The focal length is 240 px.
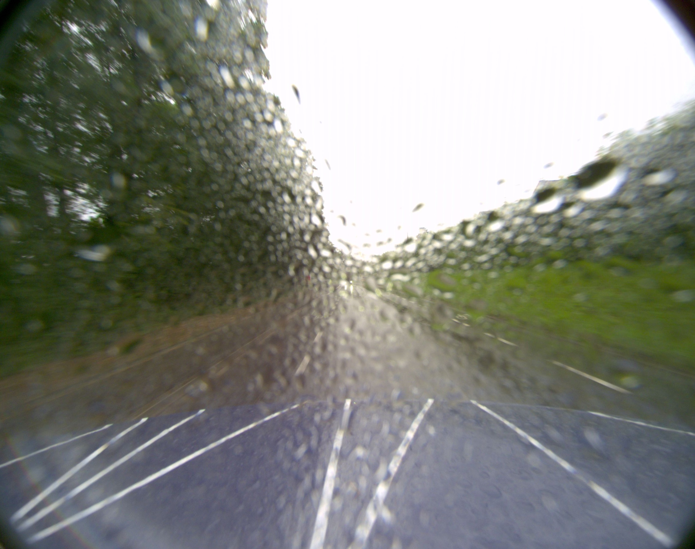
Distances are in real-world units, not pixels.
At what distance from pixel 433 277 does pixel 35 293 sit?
64.0ft

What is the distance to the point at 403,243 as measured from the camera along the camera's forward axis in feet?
108

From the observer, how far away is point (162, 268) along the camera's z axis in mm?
6390

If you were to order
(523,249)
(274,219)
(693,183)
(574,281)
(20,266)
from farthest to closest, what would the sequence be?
(523,249) → (274,219) → (574,281) → (693,183) → (20,266)

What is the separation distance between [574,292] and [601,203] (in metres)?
3.13

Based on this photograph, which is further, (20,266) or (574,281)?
(574,281)

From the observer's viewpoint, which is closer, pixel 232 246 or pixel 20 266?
pixel 20 266

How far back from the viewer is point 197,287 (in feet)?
27.5

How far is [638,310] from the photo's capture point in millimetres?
5115

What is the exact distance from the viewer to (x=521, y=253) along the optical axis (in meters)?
11.3

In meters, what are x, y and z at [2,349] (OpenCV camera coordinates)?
(-5.67, 1.19, 3.99)

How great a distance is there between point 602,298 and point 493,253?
23.6 ft

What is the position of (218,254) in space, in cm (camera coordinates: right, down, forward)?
(-463, -81, 864)

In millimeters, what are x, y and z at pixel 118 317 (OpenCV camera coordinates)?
(-4837, 846, 5122)

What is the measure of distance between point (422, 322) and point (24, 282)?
929cm

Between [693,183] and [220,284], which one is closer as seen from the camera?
[693,183]

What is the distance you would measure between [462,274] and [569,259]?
685cm

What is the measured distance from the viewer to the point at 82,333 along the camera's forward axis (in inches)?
180

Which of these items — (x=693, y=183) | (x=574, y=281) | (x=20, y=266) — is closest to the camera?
(x=20, y=266)

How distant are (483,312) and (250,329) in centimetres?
802

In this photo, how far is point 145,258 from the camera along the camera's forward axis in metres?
5.98

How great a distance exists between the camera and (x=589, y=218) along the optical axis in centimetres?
807

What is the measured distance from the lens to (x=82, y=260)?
203 inches
